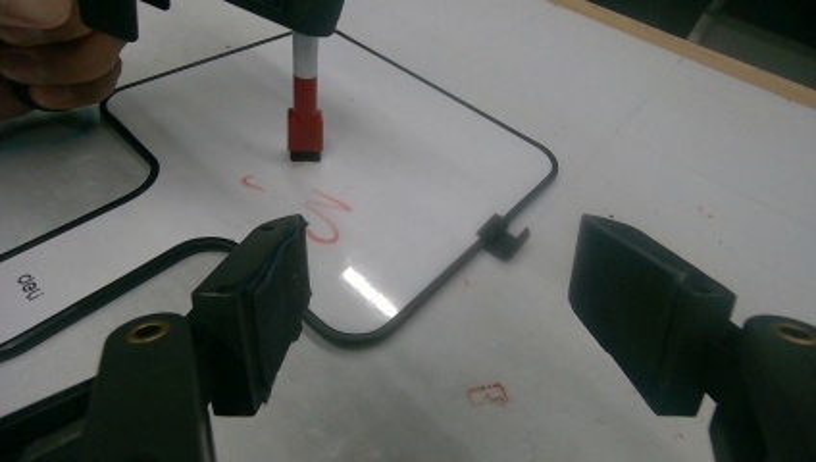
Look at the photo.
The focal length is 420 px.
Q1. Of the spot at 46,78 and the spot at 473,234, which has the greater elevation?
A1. It's the spot at 46,78.

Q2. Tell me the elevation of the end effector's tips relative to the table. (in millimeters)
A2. The tips are 55 millimetres up.

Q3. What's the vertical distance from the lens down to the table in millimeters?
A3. It's 144 millimetres up.

